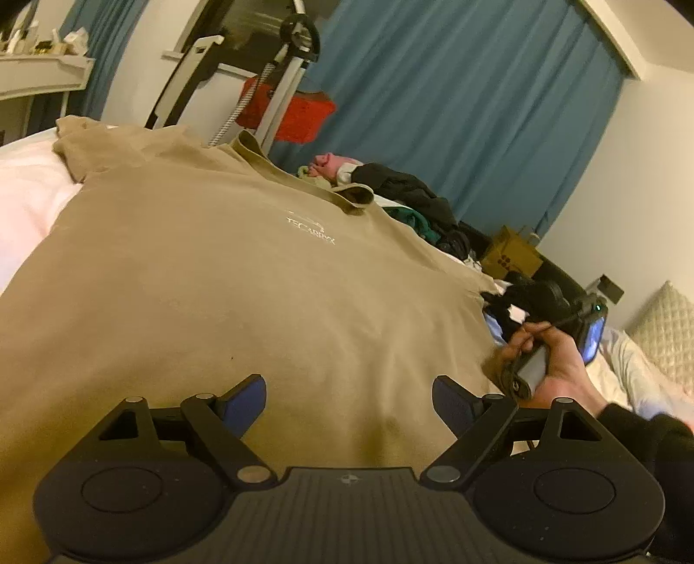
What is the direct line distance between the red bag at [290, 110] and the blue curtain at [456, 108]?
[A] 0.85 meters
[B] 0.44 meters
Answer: [A] 0.85 meters
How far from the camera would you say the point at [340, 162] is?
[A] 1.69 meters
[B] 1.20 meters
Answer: [B] 1.20 meters
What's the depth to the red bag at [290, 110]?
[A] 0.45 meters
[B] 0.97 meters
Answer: [B] 0.97 meters
